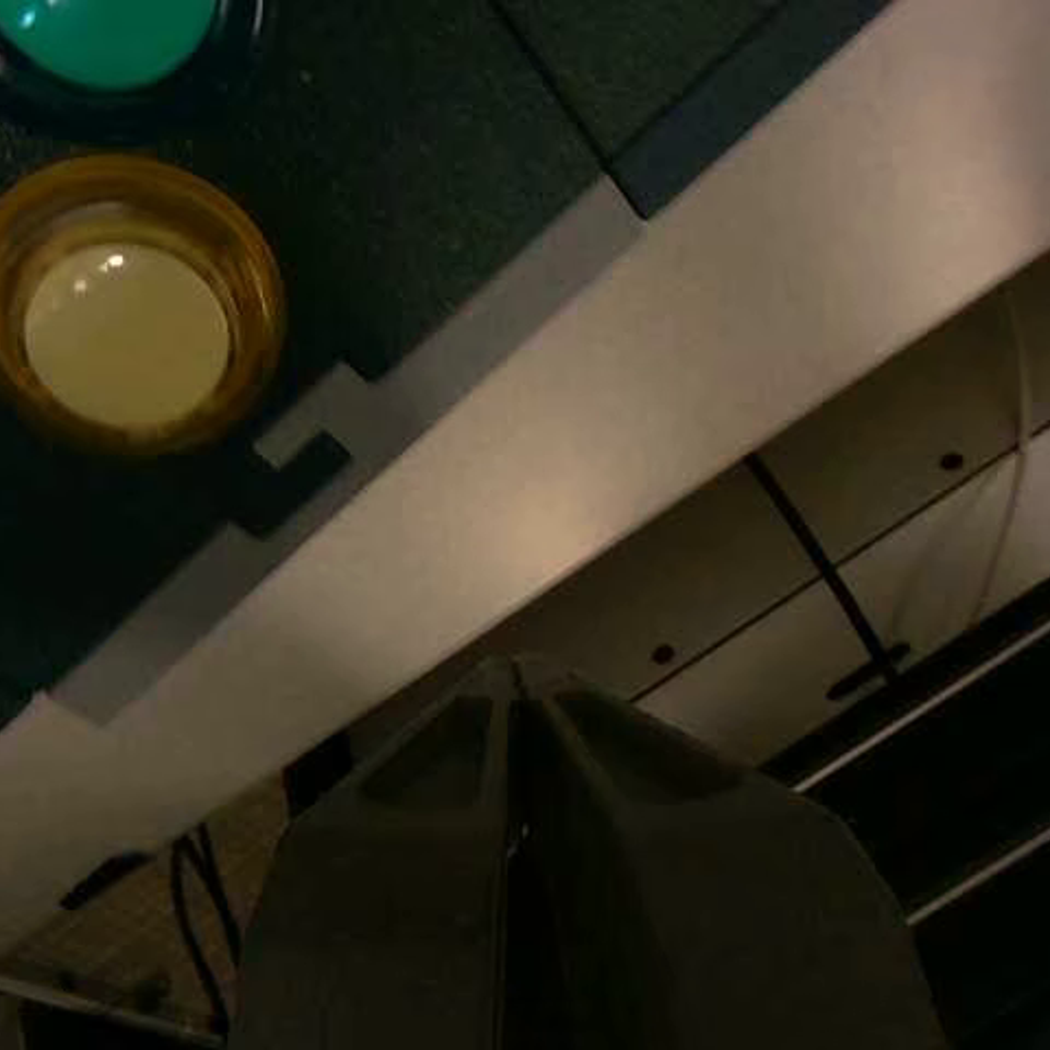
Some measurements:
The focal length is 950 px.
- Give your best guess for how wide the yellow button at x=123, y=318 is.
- 0.8 in
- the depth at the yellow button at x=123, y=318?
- 3.6 in
